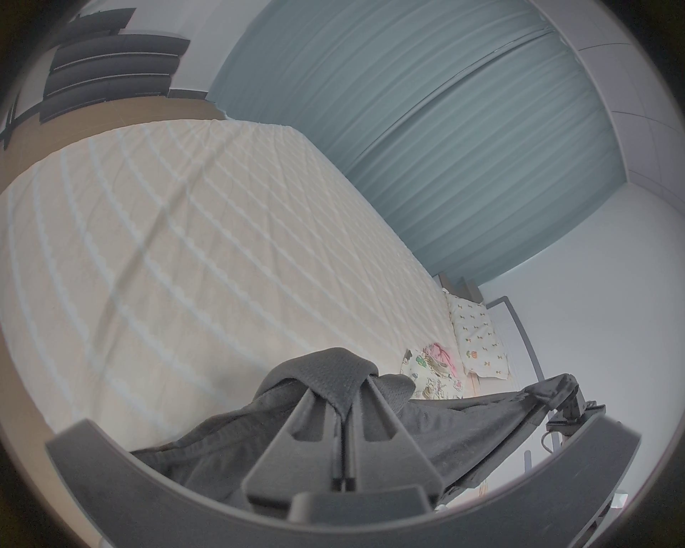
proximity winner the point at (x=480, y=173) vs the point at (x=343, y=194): the point at (x=343, y=194)
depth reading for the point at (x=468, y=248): 1456mm
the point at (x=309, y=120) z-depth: 1196mm
